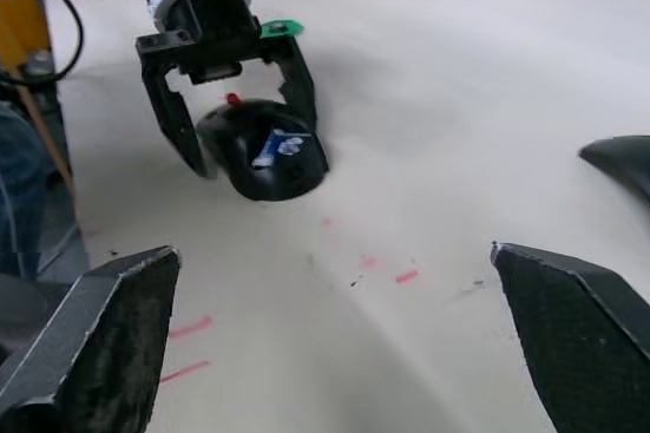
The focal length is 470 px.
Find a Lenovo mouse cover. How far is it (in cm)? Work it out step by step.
Location: (270, 153)
Edges: (228, 175), (303, 120)
Size in the image = sqrt((303 - 228)^2 + (175 - 120)^2) = 93 px
Real size ≈ 5.5 cm
Distance = focal length * real size / size in the image = 470 * 5.5 / 93 = 27.8 cm
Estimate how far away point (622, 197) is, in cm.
24.2
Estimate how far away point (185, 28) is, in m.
0.264
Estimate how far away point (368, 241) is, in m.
0.233
